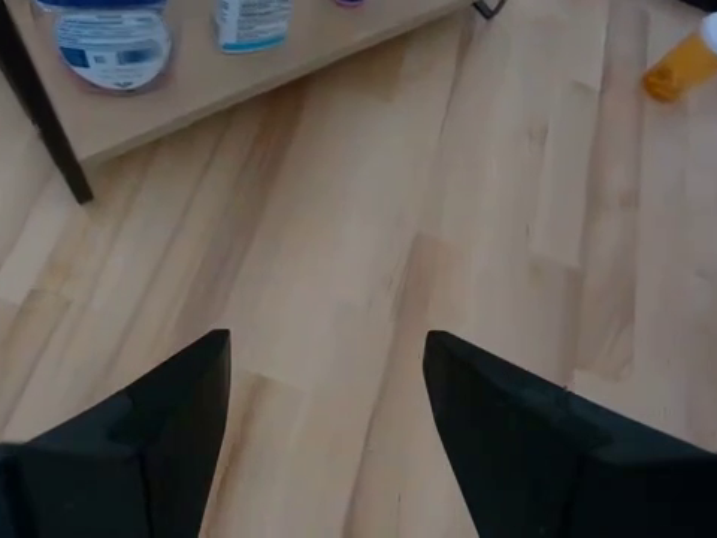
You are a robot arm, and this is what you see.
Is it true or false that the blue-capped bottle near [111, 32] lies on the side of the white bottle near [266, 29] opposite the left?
False.
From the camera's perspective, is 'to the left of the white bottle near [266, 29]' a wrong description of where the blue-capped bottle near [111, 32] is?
No.
